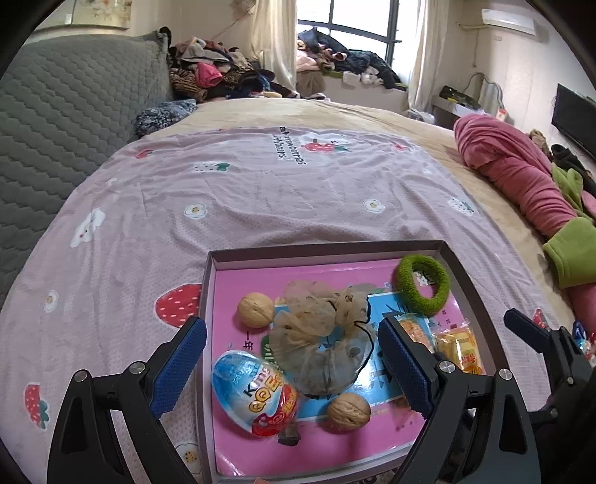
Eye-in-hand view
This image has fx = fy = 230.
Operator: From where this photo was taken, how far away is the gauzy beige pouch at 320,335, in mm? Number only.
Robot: 180
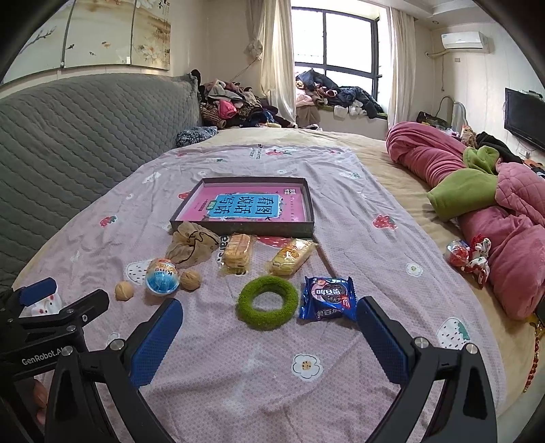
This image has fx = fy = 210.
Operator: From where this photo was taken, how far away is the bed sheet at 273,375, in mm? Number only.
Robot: 193
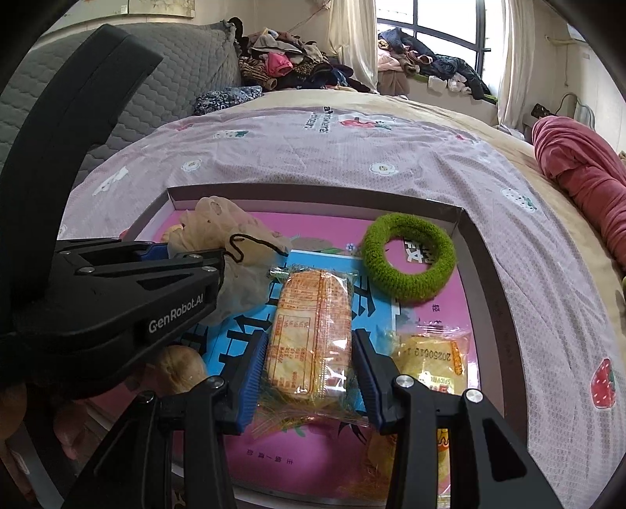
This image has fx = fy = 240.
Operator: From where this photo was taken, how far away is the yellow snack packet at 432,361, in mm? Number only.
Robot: 100
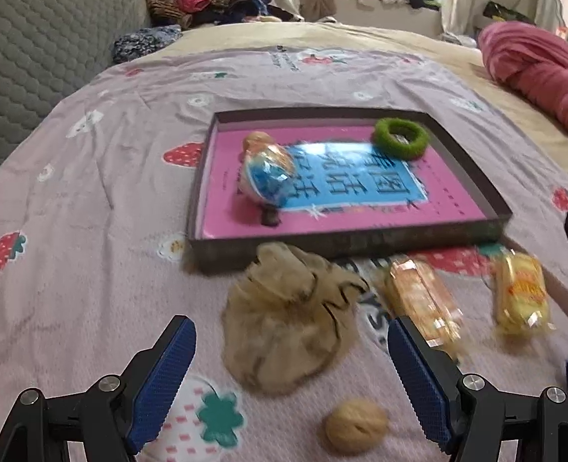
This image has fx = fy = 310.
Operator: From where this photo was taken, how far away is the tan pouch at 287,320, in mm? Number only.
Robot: 178
